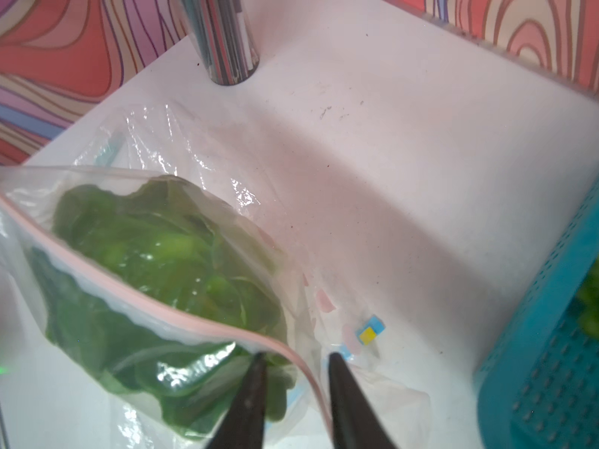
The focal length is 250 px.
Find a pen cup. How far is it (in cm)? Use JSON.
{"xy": [221, 39], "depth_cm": 33.4}
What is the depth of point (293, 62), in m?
0.383
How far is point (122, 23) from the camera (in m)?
0.419
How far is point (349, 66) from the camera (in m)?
0.364
